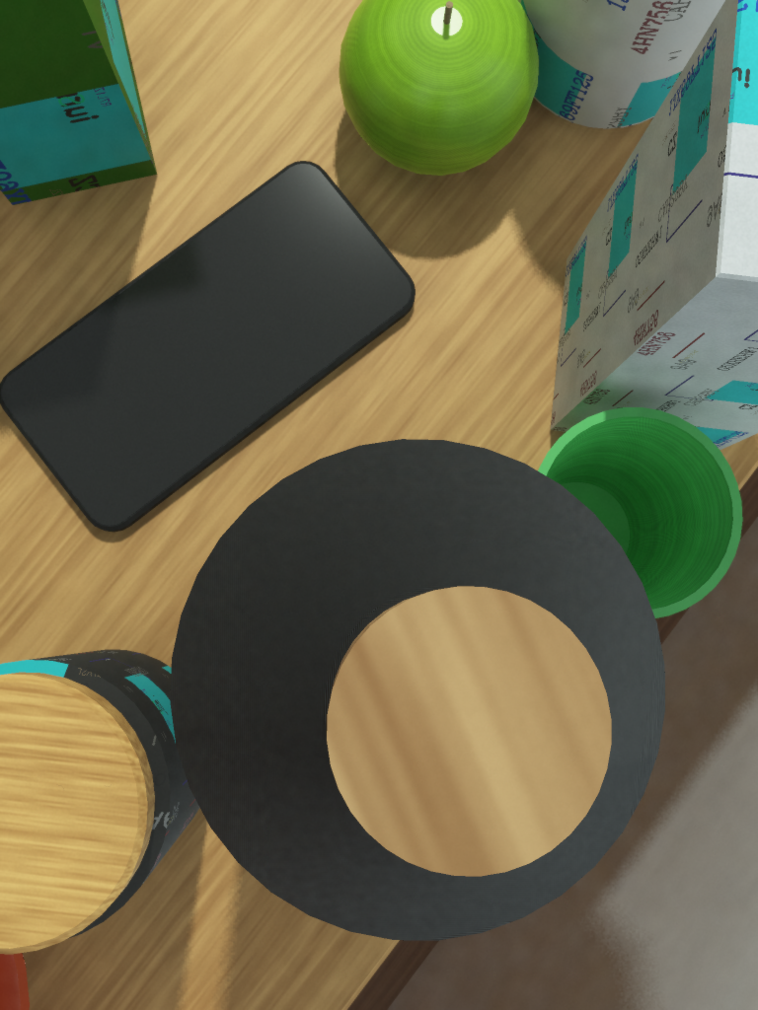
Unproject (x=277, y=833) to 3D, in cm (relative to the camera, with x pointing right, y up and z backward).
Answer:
(-1.5, -5.0, -16.5)

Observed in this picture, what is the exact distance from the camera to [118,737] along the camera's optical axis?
0.29 m

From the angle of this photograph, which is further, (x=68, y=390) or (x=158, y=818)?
(x=68, y=390)

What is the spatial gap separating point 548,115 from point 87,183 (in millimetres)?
190

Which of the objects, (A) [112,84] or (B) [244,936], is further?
(B) [244,936]

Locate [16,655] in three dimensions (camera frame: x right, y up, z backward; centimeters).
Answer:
(-14.0, -5.8, -41.8)

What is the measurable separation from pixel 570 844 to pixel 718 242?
140 mm

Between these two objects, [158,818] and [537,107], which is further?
[537,107]

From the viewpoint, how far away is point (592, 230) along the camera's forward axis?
39.1cm

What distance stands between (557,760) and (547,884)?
0.239ft

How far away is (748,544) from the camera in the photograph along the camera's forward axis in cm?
125.1

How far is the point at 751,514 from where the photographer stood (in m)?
1.30

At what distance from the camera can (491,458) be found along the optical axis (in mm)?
192

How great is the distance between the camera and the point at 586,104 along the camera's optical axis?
424 millimetres

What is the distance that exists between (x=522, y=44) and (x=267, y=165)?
114 millimetres

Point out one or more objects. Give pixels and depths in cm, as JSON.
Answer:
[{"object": "phone", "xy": [206, 345], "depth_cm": 42.5}, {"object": "cup", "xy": [655, 498], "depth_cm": 39.5}]

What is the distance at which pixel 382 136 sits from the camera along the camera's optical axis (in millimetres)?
400

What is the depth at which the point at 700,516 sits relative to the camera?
363mm
